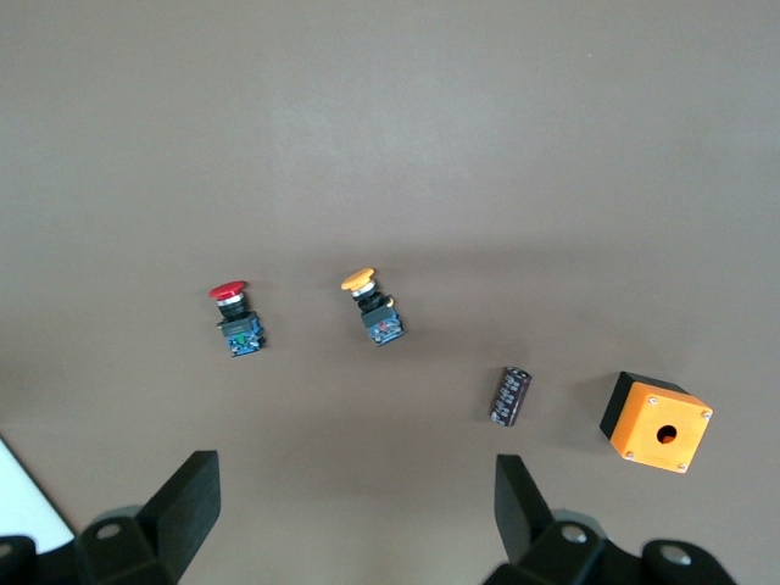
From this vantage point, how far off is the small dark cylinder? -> 52.3 cm
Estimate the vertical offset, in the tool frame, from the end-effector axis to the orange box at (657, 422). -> 11.0 cm down
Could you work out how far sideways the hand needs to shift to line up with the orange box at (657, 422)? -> 28.8 cm to the right
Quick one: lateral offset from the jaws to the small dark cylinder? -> 14.5 cm to the right
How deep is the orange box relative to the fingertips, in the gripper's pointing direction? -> 30.8 cm
